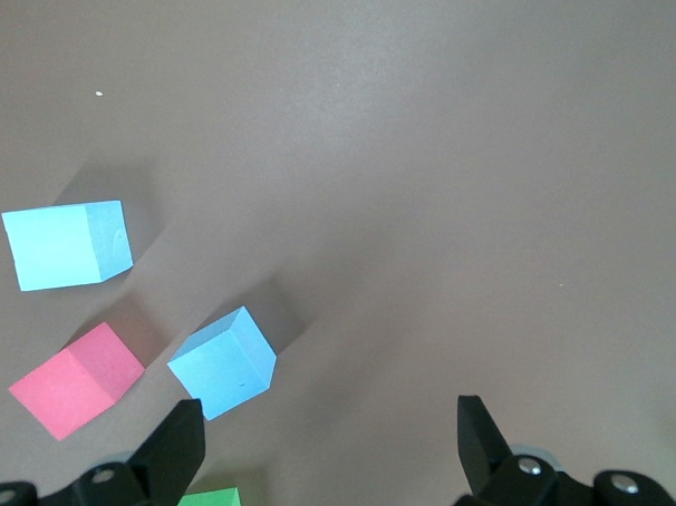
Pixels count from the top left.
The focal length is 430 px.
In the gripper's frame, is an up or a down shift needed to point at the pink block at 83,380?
down
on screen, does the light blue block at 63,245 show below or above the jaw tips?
above
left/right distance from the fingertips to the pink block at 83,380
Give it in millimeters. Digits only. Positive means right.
-209
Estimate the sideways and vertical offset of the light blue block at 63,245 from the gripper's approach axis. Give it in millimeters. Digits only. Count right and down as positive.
-210, -43
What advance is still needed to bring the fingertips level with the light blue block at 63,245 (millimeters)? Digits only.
166
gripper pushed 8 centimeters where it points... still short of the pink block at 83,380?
yes
